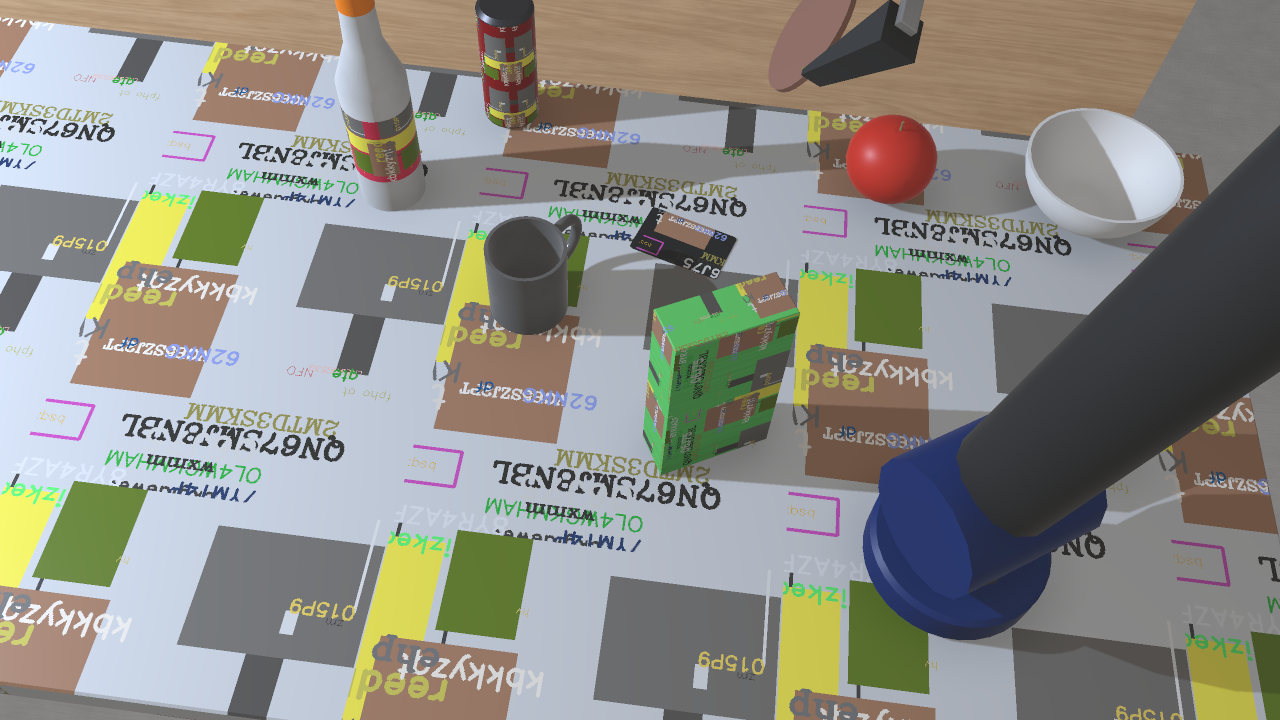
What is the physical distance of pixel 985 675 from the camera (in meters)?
0.84

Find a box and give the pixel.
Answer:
(716,370)

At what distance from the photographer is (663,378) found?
2.700ft

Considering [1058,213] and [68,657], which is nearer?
[68,657]

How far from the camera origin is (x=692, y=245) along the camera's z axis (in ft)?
3.46

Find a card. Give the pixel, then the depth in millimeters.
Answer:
(683,243), 1054 millimeters

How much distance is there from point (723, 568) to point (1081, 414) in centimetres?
34.7

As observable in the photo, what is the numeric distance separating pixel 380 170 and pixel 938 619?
0.60 metres

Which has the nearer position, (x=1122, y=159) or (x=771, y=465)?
(x=771, y=465)

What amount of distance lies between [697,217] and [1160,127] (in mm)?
1601

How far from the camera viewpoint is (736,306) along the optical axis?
795 mm

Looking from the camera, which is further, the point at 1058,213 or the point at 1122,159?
the point at 1122,159

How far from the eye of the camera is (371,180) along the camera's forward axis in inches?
40.53

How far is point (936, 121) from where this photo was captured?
1.41 metres

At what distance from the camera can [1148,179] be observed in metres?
1.08

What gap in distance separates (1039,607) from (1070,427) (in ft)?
0.99

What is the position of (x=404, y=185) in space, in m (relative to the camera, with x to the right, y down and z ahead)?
(-0.214, -0.159, 1.040)

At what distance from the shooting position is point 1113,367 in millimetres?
573

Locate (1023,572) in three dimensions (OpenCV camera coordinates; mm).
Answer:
(286, 158, 852)
